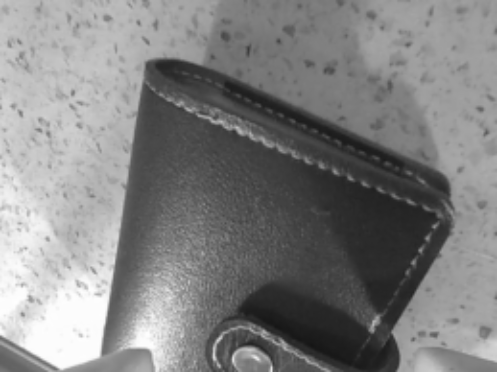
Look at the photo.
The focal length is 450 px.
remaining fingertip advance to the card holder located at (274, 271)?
0.012 meters

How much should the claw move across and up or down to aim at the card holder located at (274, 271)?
Left: 0.002 meters; up: 0.017 meters

